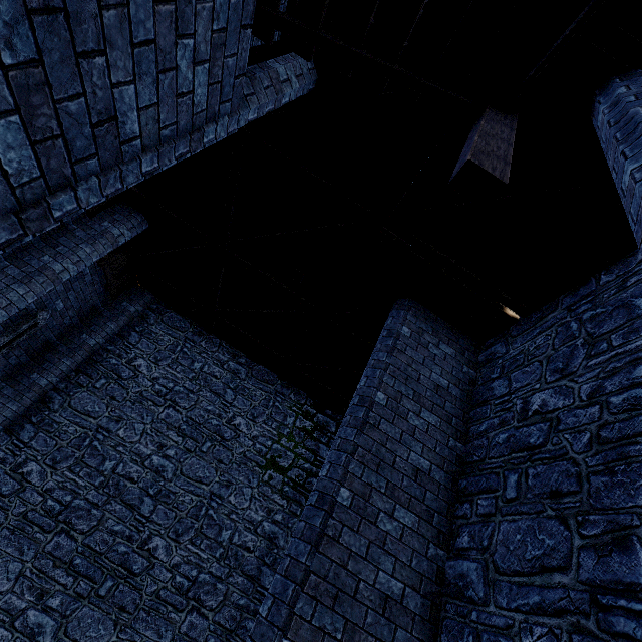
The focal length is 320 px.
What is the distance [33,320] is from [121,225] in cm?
314

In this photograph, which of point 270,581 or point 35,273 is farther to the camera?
point 270,581

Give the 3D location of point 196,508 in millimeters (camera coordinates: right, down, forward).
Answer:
(-3301, 4945, 8484)

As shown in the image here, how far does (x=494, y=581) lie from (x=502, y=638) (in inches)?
18.0

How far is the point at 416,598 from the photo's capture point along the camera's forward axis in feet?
12.2

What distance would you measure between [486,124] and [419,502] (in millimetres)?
4460

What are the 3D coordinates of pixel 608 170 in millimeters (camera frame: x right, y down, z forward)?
(3457, -1816, 3861)

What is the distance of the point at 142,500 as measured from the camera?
819cm

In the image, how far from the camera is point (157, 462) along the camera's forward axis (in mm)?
8703

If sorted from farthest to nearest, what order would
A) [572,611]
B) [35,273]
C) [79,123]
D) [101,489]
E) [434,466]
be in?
[101,489], [35,273], [434,466], [572,611], [79,123]

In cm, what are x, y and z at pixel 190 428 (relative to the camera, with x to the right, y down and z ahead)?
(-384, 316, 941)

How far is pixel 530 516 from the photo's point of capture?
338cm

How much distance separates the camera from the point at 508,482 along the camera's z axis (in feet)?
12.8

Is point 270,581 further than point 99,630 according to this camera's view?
Yes

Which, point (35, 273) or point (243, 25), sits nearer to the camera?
point (243, 25)

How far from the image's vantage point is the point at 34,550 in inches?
279

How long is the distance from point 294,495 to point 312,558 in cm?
642

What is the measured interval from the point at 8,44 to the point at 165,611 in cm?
1003

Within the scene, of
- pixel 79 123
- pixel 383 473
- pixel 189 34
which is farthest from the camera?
pixel 383 473

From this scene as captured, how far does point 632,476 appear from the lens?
276 centimetres

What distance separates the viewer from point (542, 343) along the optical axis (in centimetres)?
479

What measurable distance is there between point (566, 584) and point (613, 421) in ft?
5.08

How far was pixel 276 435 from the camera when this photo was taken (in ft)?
33.3
